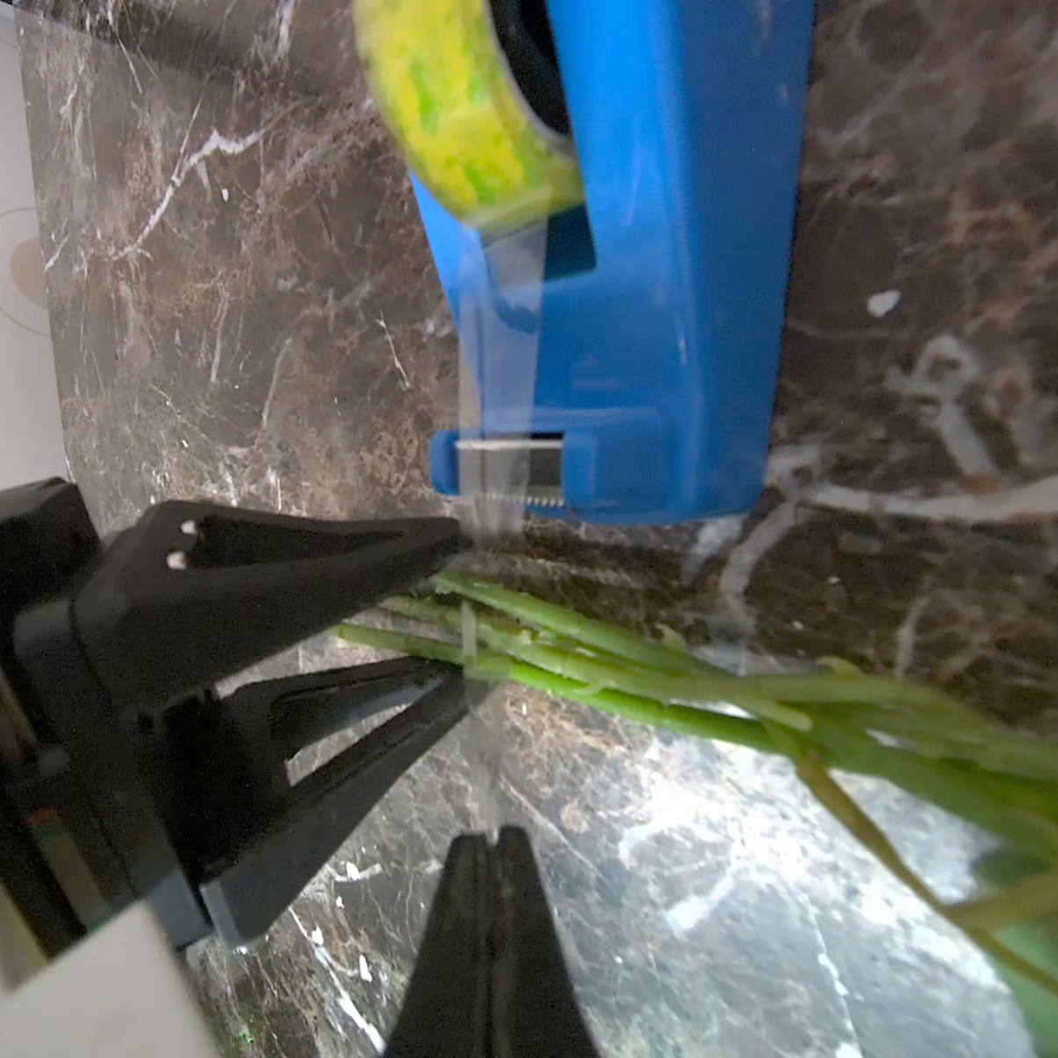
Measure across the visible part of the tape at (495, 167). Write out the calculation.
True size ≈ 1.8 cm
Edge pixels: (397, 141), (512, 76)
Size in pixels = √((512 - 397)² + (141 - 76)²) = 132 px
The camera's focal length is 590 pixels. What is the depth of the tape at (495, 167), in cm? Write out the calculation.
Depth = focal length · true size / size in pixels = 590 · 1.8 / 132 = 8.0 cm
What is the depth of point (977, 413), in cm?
8.8
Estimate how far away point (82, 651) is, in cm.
10.0
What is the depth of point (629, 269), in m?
0.09
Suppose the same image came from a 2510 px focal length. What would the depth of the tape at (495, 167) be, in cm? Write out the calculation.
Depth = focal length · true size / size in pixels = 2510 · 1.8 / 132 = 34.2 cm
